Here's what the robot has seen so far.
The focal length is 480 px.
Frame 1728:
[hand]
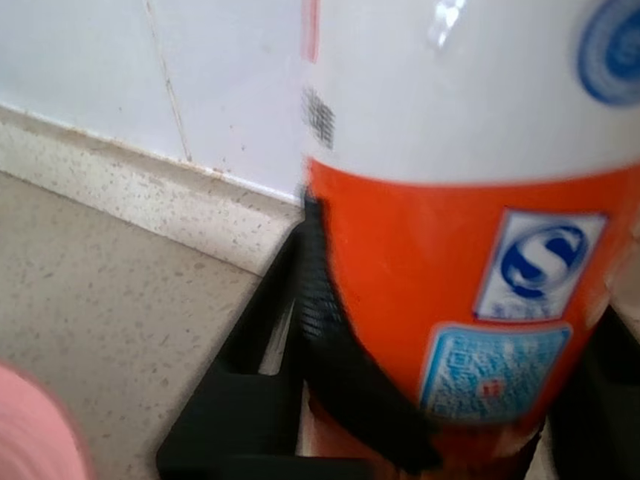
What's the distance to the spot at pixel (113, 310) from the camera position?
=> 27.5 cm
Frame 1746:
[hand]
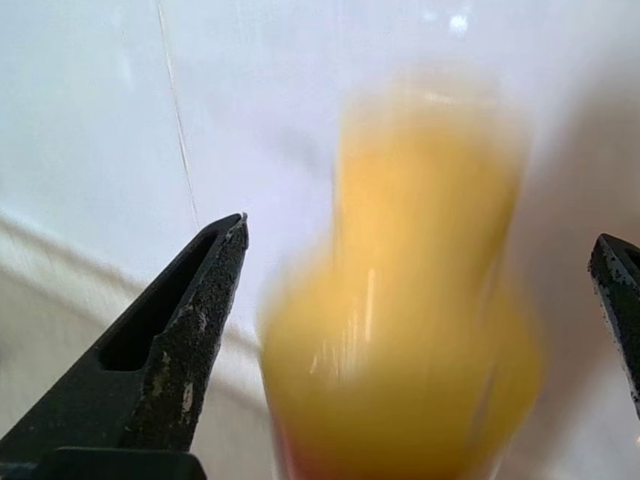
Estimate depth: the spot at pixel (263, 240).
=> 24.4 cm
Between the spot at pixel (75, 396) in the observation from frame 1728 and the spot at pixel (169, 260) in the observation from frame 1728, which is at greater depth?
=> The spot at pixel (169, 260) in the observation from frame 1728
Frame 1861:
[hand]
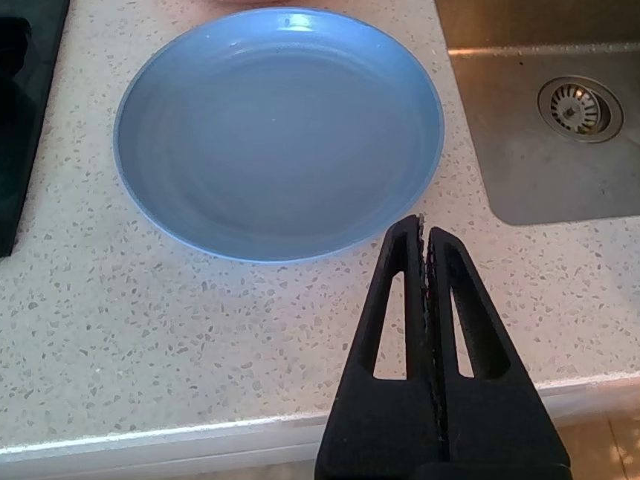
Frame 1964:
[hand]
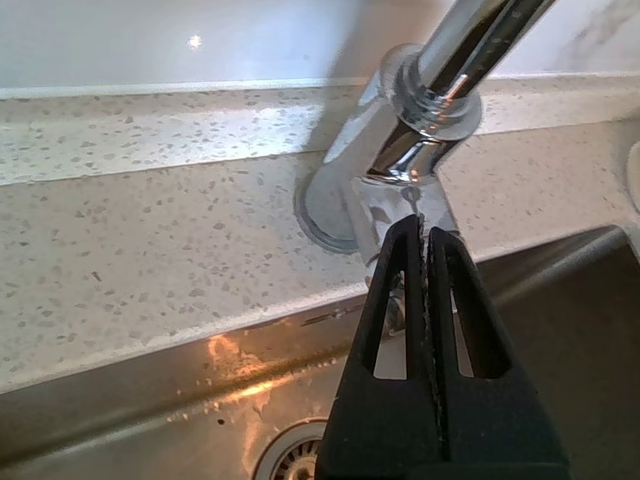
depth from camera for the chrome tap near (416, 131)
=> 16.8 cm
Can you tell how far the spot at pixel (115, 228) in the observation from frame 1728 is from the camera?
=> 32.8 cm
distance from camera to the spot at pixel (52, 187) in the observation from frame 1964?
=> 20.8 cm
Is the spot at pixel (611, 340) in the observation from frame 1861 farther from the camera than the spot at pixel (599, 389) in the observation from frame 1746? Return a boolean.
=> True
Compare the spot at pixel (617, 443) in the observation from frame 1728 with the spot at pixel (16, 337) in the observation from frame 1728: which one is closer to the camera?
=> The spot at pixel (617, 443) in the observation from frame 1728
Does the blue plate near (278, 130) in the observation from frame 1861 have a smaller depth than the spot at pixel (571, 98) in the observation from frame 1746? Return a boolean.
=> False
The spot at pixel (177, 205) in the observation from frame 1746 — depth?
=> 26.9 cm
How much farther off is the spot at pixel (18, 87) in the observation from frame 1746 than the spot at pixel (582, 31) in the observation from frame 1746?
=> 17.2 cm
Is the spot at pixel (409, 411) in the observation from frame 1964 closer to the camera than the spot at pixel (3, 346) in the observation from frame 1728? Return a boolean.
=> True
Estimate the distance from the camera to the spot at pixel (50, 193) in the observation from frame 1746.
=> 33.5 cm
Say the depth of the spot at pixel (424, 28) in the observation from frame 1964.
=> 21.7 cm
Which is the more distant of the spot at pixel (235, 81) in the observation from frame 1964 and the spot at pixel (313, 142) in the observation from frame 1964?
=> The spot at pixel (313, 142) in the observation from frame 1964
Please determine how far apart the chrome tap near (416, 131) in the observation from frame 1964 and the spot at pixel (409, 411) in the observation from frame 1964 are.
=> 11.5 cm
